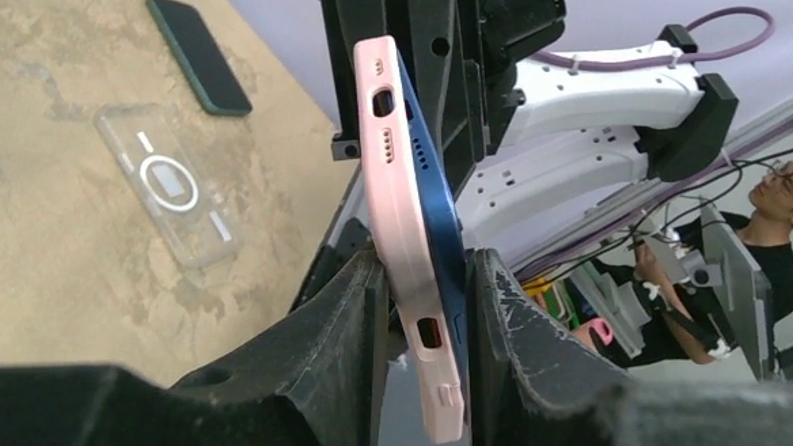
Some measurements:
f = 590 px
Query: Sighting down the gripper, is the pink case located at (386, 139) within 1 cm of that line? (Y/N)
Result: N
